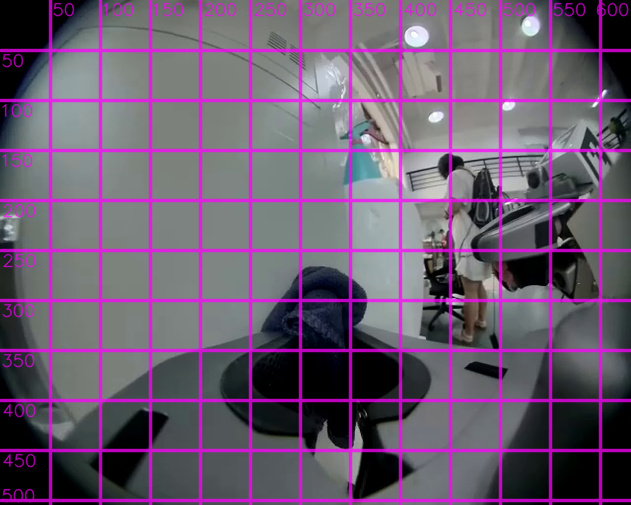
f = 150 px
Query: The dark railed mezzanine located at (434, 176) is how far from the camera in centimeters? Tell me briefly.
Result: About 405.9cm from the camera.
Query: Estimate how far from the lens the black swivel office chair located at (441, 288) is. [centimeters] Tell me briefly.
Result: 117.1cm, roughly.
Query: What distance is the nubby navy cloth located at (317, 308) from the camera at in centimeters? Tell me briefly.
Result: I'd estimate 9.1cm.
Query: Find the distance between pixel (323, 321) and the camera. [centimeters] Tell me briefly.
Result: I'd say 8.3cm.
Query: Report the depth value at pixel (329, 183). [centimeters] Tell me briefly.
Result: 14.7cm, roughly.
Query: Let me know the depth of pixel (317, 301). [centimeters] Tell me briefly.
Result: Roughly 9.4cm.
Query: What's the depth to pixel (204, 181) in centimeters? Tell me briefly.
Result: Its depth is about 6.3cm.
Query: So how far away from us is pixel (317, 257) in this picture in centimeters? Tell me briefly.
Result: 12.9cm, roughly.
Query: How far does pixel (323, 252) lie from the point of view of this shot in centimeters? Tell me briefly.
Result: That's 13.5cm.
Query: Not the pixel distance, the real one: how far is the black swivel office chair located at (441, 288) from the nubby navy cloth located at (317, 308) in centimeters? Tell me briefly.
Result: Just about 162.7cm.
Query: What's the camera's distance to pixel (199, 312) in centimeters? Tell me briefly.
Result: Depth: 6.0cm.
